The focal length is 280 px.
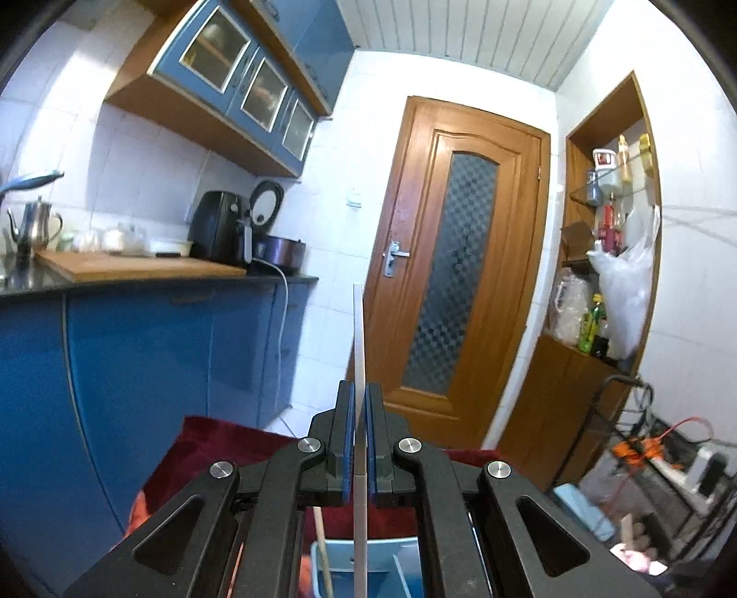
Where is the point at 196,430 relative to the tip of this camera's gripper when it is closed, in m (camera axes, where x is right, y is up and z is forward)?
(-0.257, -0.145, 0.232)

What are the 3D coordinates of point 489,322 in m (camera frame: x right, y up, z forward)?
(0.650, -0.040, 1.350)

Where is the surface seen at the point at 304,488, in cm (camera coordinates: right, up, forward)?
(-1.6, -4.8, 6.7)

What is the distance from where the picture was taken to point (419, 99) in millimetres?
1249

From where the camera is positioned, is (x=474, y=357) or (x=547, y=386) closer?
(x=547, y=386)

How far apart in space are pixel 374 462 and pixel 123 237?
92.9 cm

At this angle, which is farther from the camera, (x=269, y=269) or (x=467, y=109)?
(x=467, y=109)

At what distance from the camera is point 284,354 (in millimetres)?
1358

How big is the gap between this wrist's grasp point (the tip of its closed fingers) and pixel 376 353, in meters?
1.34

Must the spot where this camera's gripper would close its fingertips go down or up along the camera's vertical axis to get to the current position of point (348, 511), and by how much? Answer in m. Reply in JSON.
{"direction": "down", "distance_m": 0.215}

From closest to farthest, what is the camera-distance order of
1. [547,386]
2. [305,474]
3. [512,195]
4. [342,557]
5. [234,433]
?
[305,474] → [342,557] → [234,433] → [547,386] → [512,195]

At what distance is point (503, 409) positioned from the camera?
4.464 feet

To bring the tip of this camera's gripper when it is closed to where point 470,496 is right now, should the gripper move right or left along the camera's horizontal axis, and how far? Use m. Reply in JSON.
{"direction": "right", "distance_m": 0.031}

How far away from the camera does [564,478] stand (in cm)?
51.0

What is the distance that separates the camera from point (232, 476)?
0.06 m

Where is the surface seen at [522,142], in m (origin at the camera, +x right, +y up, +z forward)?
(0.892, 0.961, 1.182)

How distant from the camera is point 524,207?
123.8cm

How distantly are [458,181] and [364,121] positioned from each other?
0.63 meters

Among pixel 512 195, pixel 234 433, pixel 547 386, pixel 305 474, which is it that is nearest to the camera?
pixel 305 474

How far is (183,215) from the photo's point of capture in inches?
40.41

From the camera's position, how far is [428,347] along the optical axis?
4.661 feet

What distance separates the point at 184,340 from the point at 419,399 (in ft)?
3.89

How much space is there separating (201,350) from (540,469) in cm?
125.2

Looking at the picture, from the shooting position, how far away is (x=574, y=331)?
0.97 metres

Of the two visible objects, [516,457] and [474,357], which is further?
[474,357]

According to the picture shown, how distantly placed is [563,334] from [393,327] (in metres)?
0.83

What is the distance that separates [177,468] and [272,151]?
1.25 metres
